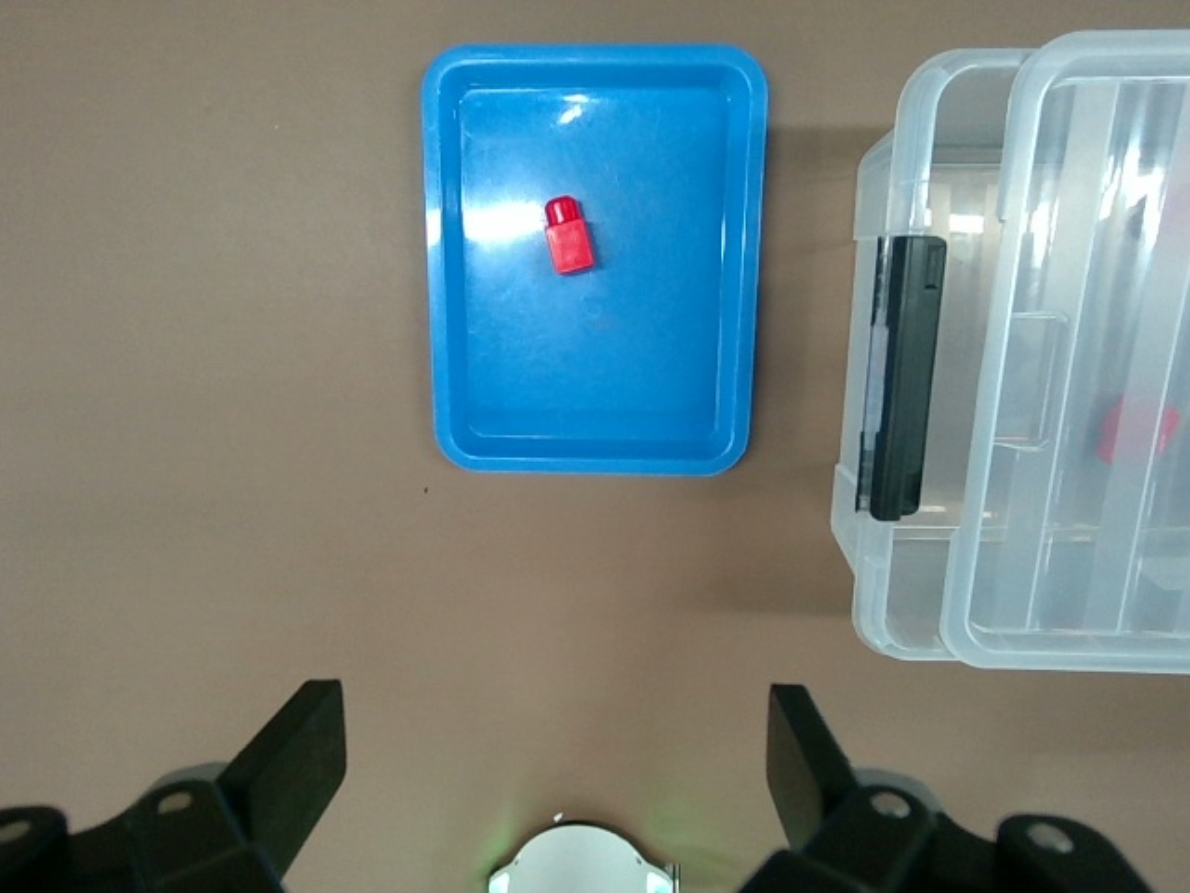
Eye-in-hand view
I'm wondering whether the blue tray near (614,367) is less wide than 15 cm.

nope

